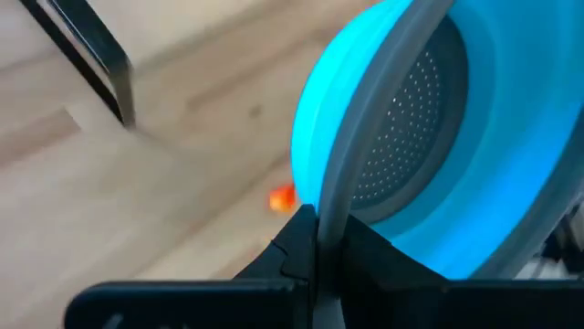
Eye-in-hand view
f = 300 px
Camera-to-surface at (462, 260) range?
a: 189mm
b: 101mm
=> a
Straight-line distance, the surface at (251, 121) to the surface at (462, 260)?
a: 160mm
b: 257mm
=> b
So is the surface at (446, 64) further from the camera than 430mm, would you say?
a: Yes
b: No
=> b
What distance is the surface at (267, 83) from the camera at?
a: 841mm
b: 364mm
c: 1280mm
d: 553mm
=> b
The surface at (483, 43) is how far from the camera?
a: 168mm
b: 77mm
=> a
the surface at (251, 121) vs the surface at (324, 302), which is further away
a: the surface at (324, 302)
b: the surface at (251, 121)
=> b
